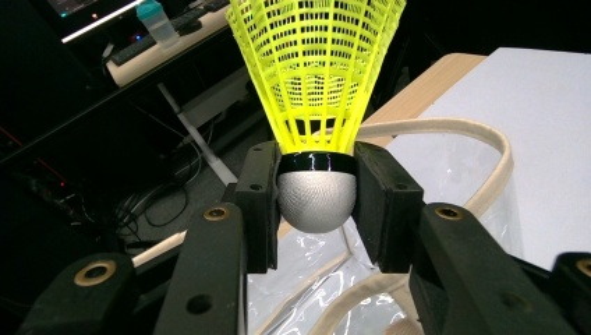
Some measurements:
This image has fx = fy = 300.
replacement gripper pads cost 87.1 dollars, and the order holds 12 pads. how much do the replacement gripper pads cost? 87.1 dollars
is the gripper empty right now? no, it's holding something between its fingers.
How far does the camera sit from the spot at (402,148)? around 45.6 cm
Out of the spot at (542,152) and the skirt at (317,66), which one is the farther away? the spot at (542,152)
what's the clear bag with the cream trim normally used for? it's normally used for carrying or storing things.
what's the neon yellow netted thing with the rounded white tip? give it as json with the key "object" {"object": "shuttlecock"}
